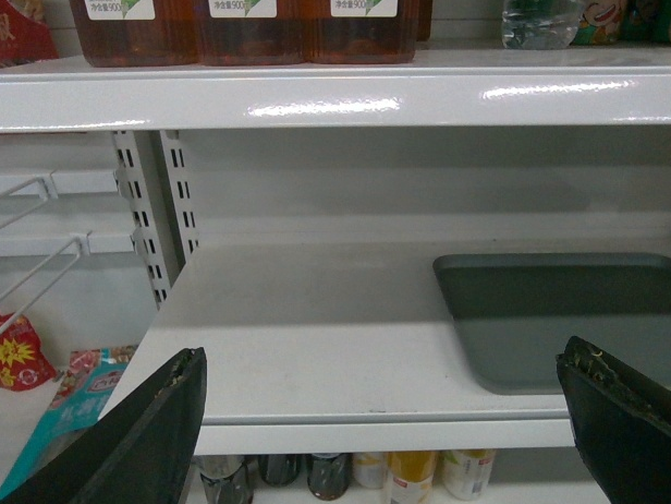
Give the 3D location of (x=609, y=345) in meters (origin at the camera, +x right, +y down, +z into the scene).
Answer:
(0.296, 0.101, 0.467)

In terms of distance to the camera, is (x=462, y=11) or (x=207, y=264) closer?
(x=462, y=11)

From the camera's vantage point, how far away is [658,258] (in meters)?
0.617

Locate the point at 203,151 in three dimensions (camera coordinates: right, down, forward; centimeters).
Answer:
(-18.2, -13.9, 61.3)

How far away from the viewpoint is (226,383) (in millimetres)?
434

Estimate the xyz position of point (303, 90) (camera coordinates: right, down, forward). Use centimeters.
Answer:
(-1.7, -8.9, 24.3)

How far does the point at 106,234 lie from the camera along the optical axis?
2.140ft

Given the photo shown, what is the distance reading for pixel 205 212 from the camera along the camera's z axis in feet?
2.148

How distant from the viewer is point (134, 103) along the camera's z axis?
0.802ft

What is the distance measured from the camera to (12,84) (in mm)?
237

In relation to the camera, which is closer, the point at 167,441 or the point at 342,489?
the point at 167,441

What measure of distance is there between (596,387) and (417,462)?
1.691 feet

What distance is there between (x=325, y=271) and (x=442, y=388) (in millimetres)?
250

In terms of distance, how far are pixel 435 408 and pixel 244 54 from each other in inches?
12.83

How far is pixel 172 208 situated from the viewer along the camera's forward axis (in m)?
0.675

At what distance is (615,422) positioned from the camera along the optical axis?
8.0 centimetres

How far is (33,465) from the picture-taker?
57.5cm

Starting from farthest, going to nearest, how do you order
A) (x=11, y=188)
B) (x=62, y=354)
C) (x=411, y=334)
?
(x=62, y=354) > (x=11, y=188) > (x=411, y=334)

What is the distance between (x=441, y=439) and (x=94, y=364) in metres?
0.608

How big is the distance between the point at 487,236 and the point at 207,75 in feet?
1.732

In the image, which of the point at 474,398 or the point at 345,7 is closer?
the point at 345,7

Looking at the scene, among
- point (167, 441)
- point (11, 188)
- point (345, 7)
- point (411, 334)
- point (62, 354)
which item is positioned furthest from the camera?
point (62, 354)

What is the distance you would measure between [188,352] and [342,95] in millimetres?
189
